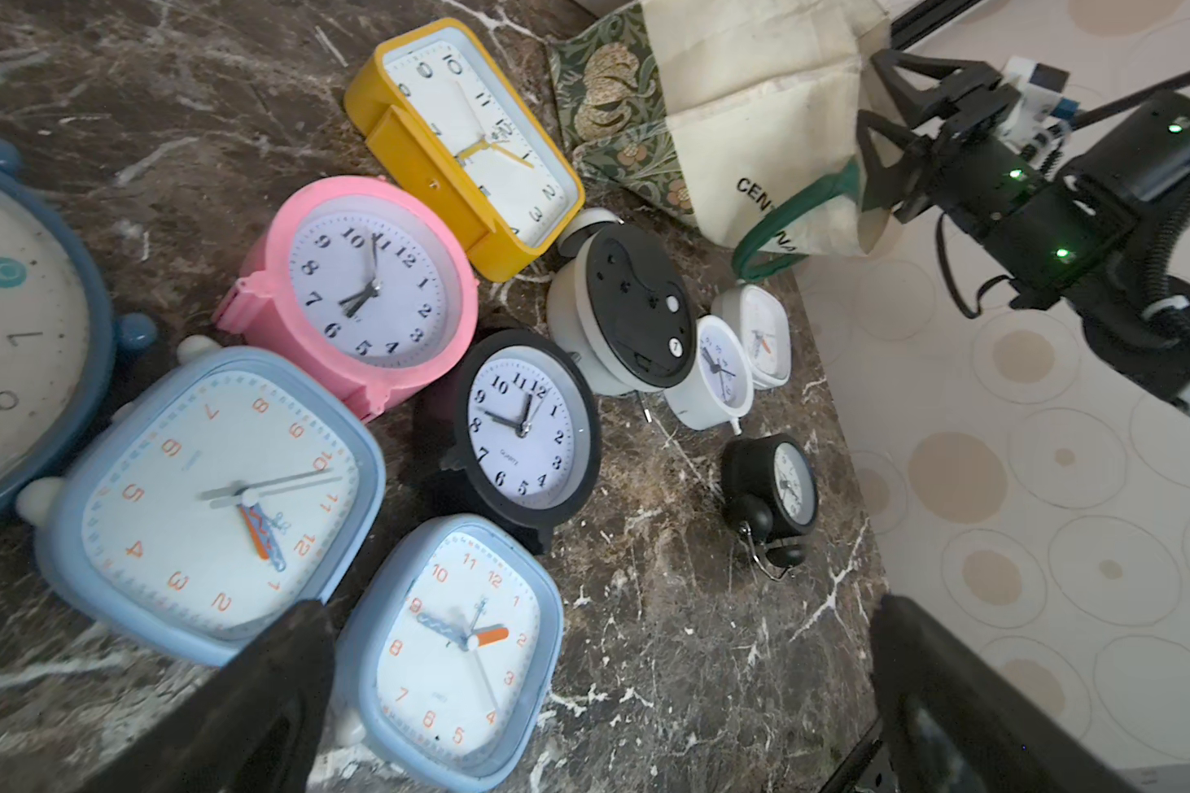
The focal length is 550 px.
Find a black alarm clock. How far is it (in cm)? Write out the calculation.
Location: (506, 428)
Endpoints: (470, 511), (554, 344)
Apparent size = √((554 - 470)² + (511 - 344)²) = 187 px
Actual size ≈ 10.3 cm
Distance = focal length × actual size / apparent size = 550 × 10.3 / 187 = 30.3 cm
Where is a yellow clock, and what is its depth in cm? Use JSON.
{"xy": [436, 109], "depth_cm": 34.2}
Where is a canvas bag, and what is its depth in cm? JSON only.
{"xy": [713, 89], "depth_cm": 44.6}
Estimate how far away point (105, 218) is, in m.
0.227
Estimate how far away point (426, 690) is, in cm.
23.0
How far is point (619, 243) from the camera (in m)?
0.394
